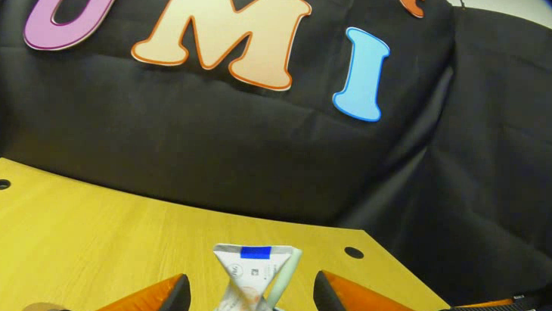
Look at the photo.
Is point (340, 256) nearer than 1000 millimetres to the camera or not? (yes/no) Yes
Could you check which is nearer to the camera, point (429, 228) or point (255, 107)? point (255, 107)
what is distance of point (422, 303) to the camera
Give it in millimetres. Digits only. 338
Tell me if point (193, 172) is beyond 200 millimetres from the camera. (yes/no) Yes
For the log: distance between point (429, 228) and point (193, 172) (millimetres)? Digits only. 738
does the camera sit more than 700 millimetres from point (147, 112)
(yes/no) No
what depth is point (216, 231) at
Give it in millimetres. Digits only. 454
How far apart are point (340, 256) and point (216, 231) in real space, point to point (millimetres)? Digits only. 280
